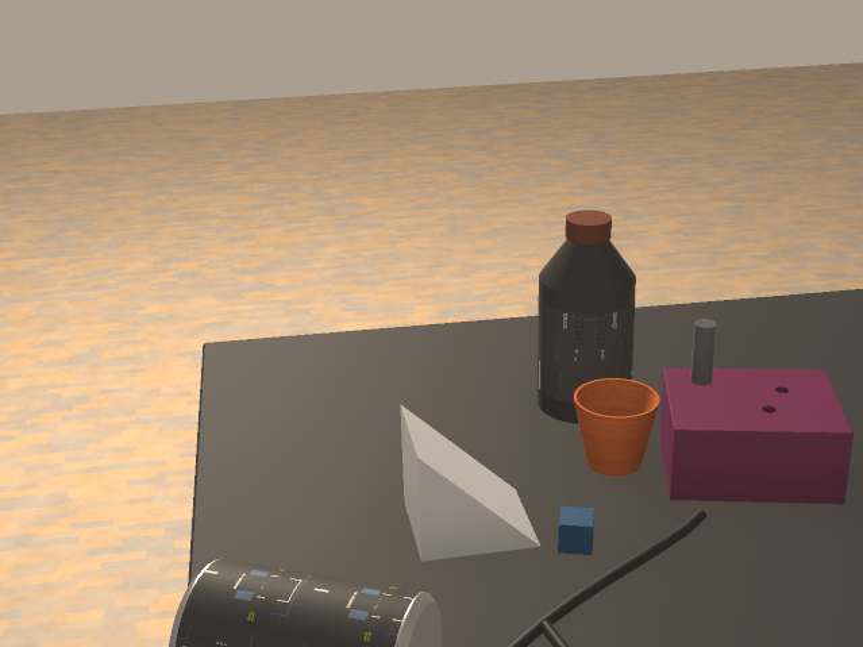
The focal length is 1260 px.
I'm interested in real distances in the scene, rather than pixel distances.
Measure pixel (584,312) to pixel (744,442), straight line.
5.4in
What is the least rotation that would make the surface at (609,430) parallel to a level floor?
79°
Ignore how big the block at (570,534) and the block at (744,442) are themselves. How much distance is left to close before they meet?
2.5in
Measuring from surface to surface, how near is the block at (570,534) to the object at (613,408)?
2.5in
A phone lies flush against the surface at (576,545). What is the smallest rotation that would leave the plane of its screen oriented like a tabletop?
90°
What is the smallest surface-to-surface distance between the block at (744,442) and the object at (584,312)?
1.3in
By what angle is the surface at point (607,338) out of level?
90°
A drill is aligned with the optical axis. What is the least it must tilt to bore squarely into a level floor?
66°
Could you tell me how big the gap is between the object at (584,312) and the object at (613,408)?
1.0in
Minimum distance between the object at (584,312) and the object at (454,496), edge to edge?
3.6in
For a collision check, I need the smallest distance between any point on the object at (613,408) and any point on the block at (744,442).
0.2in
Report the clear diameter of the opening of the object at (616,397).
1.9in
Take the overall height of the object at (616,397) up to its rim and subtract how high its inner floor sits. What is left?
1.7in
